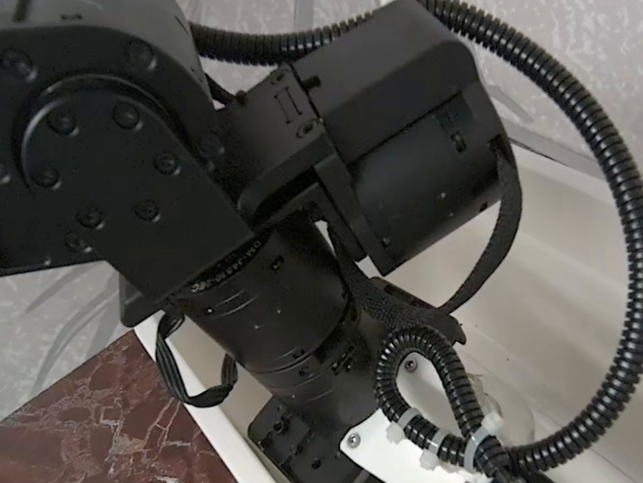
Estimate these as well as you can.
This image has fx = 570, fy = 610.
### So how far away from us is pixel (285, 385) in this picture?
About 22.7 centimetres

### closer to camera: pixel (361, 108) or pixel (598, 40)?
Pixel (361, 108)

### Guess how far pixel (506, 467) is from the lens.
About 20.1 centimetres

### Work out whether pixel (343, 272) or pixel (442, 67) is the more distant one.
Pixel (343, 272)

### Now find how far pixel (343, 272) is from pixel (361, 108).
About 6.4 centimetres

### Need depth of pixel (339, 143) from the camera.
About 18.7 centimetres

